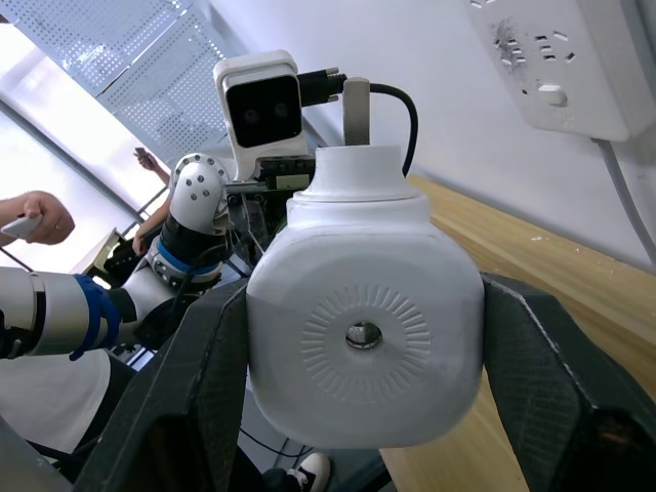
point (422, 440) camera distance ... 96 mm
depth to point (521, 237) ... 494 mm
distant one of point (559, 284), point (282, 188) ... point (559, 284)
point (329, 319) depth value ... 91 mm
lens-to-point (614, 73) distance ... 195 mm
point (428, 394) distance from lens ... 94 mm
